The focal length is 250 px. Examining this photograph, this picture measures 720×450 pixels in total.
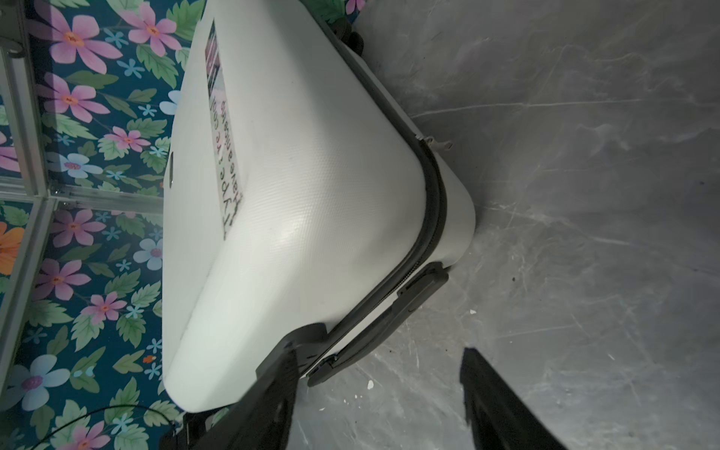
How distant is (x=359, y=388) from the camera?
0.344m

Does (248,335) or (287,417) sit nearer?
(287,417)

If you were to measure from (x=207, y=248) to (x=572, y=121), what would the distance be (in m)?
0.287

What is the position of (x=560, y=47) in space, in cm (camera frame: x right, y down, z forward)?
(15.8, -13.9, 21.8)

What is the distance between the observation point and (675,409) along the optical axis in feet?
0.508

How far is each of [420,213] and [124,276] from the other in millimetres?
847

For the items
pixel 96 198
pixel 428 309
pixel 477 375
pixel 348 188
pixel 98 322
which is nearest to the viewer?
pixel 477 375

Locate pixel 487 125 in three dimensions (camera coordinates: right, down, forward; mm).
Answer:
(111, -88, 256)

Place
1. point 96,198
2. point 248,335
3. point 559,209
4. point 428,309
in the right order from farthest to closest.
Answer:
point 96,198 > point 428,309 > point 559,209 > point 248,335

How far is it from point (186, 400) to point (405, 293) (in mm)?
203

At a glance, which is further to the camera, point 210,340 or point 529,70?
point 529,70

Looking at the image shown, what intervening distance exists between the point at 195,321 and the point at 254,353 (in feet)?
0.144

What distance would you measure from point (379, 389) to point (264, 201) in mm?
298

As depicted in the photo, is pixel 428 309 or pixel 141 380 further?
pixel 141 380

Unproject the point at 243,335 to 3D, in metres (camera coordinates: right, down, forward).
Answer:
(-0.080, 0.066, 0.151)

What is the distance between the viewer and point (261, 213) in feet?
0.387

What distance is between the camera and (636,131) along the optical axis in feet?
0.588

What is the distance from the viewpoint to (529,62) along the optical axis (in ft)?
0.768

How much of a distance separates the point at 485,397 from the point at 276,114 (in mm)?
137

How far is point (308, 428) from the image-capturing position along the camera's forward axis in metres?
0.417

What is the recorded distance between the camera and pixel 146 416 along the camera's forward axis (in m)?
0.568

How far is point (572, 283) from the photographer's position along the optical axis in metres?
0.196

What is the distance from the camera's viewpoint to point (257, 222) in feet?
0.392
